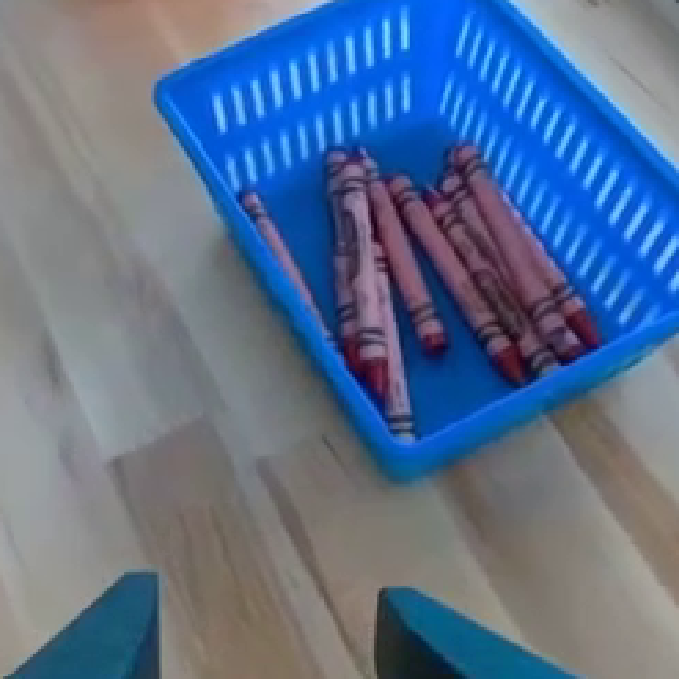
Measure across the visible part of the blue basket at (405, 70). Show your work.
True size ≈ 11.4 cm
Edge pixels: (274, 297), (599, 97)
Size in pixels = √((599 − 274)² + (297 − 97)²) = 382 px
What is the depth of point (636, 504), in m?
0.27
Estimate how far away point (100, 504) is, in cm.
28.8
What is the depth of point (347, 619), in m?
0.26
